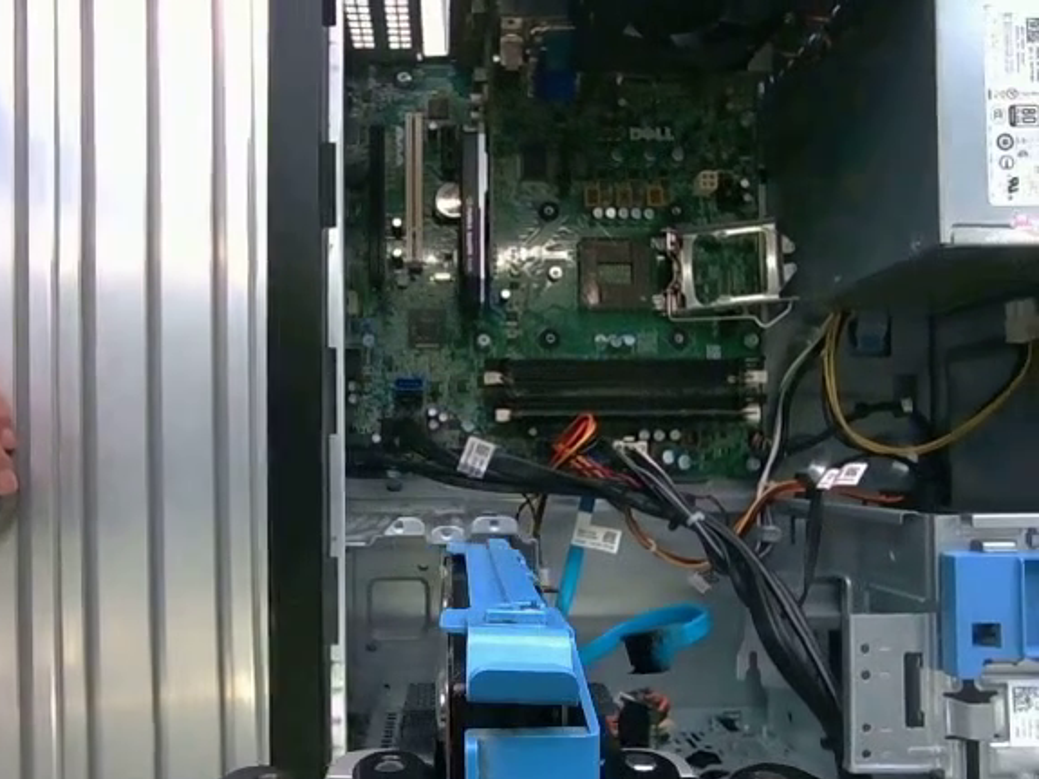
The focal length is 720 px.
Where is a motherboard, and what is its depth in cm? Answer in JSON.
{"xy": [519, 199], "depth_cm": 41.9}
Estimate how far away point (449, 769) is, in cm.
11.6
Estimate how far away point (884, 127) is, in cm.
31.6
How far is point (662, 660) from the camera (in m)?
0.244
